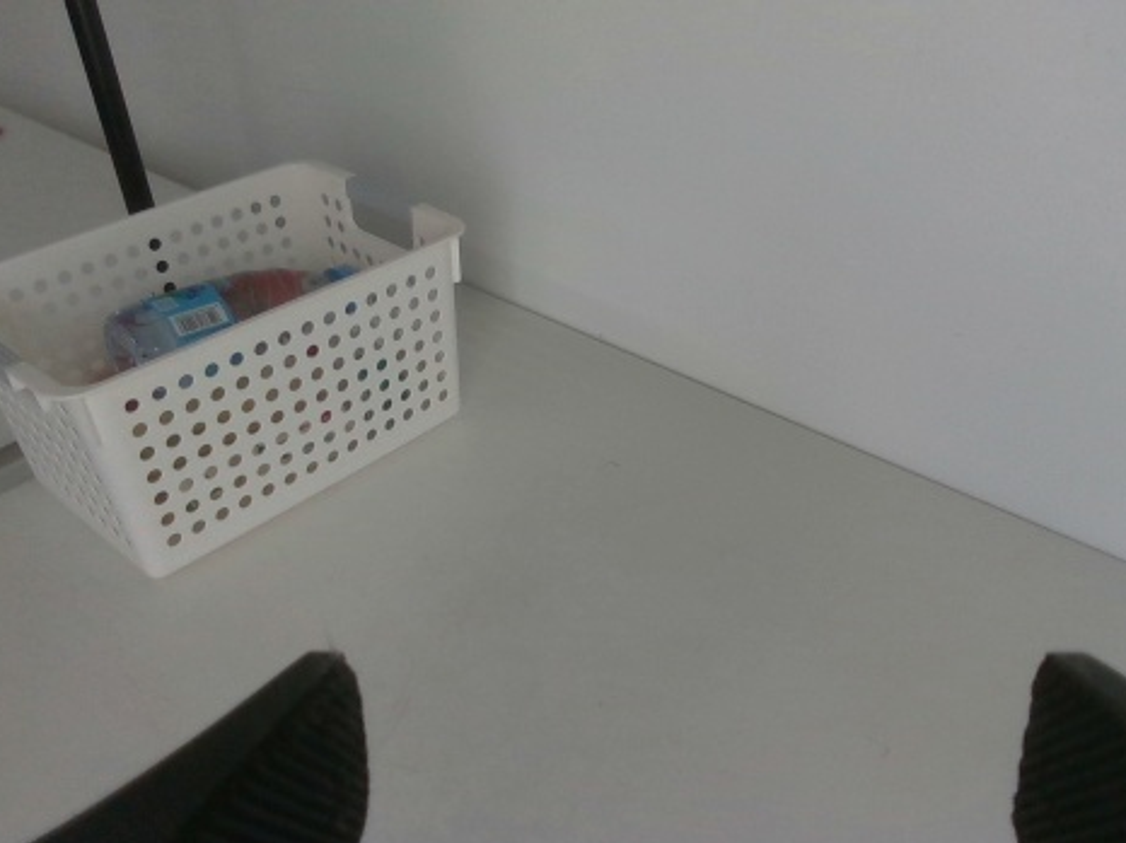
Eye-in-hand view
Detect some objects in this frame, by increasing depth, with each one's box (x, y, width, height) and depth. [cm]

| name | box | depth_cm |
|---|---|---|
| blue plastic package | [104, 283, 130, 87] | 67.2 |
| black pole | [65, 0, 90, 213] | 70.3 |

